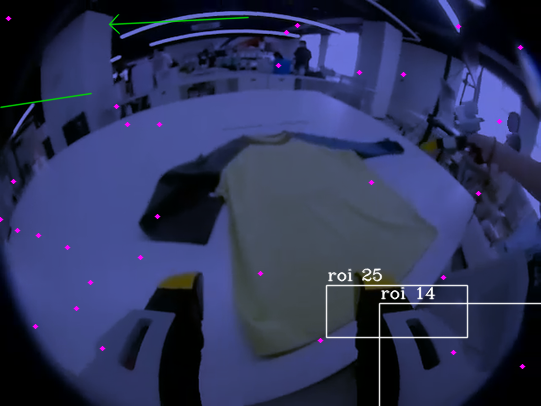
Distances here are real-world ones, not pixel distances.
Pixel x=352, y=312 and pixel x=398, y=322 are 5.6 inches apart.
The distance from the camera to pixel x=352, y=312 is 6.5 inches.
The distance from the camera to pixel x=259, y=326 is 5.9 inches.
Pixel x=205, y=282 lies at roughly 7.2 inches from the camera.
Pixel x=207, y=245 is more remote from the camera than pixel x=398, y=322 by 6.6 inches.
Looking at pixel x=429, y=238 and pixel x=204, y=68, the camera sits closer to pixel x=429, y=238.
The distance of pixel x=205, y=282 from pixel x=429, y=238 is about 14.7 inches.
